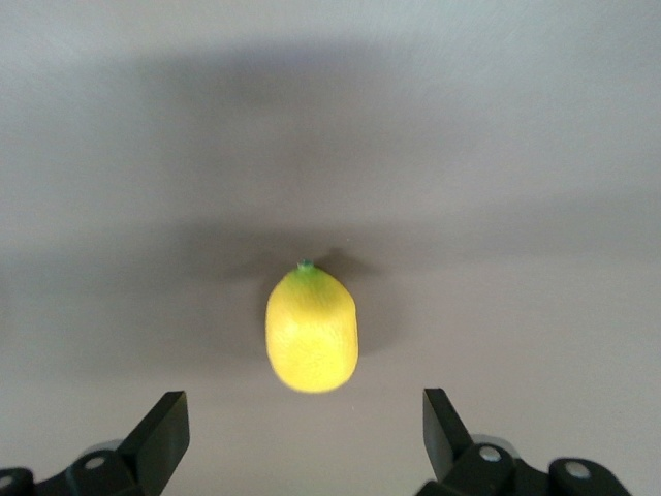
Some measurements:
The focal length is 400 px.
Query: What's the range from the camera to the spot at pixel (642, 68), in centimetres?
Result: 21 cm.
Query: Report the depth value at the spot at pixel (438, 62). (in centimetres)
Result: Roughly 22 cm.
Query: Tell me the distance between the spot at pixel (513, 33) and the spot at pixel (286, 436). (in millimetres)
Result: My estimate is 354 mm.
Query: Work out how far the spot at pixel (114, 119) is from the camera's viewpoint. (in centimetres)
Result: Estimated at 24 cm.
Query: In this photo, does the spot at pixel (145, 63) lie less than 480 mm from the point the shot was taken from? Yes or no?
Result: yes
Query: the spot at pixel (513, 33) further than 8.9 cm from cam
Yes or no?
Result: yes
